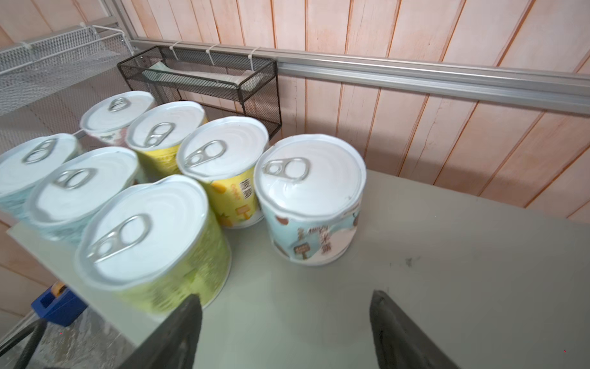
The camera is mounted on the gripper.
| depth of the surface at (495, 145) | 368 mm |
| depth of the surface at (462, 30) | 300 mm |
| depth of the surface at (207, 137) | 181 mm |
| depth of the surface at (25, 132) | 425 mm |
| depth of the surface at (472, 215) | 190 mm |
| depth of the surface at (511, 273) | 159 mm |
